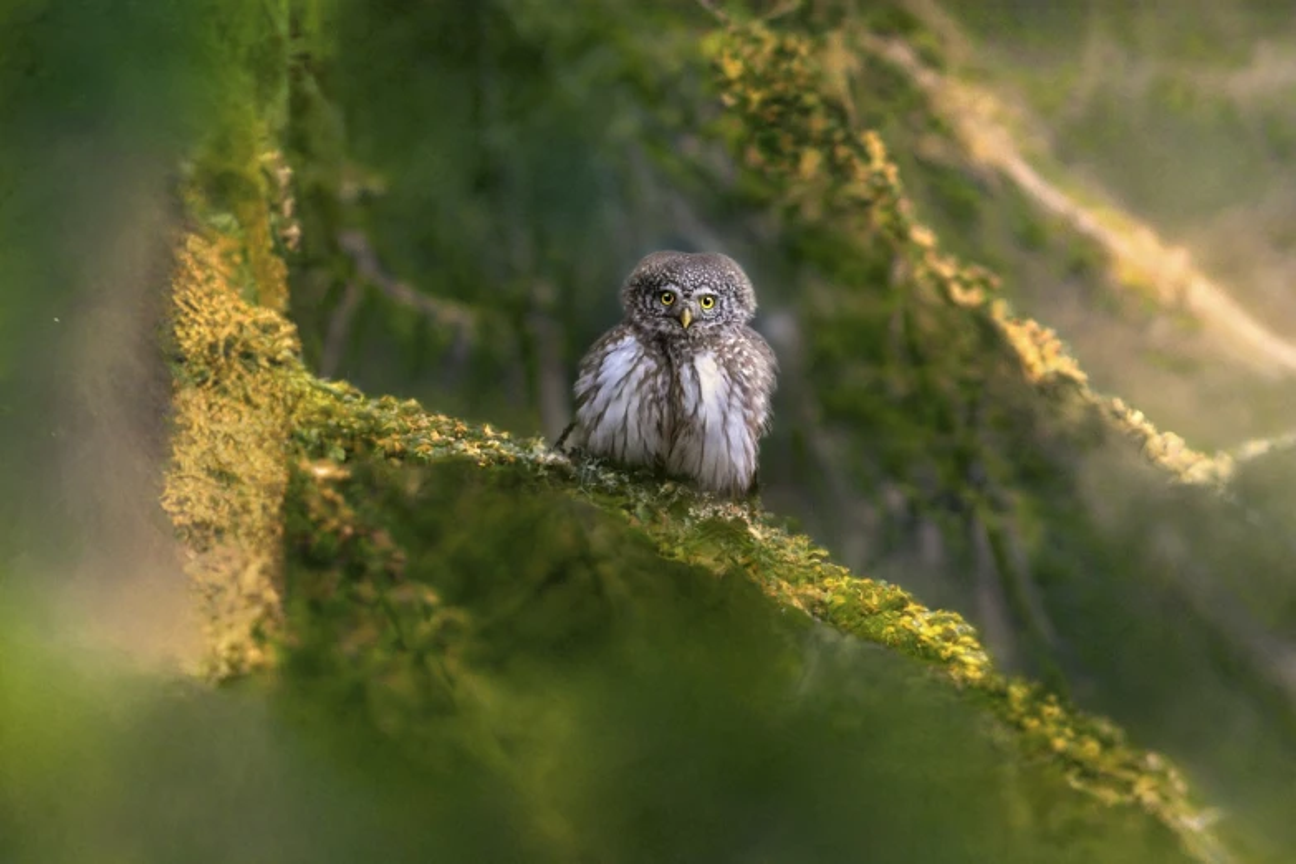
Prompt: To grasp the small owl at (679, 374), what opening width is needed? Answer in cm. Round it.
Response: For the small owl at (679, 374), the width is 12 cm.

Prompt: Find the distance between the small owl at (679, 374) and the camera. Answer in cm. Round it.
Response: The z-distance from the camera to the small owl at (679, 374) is 79 cm.

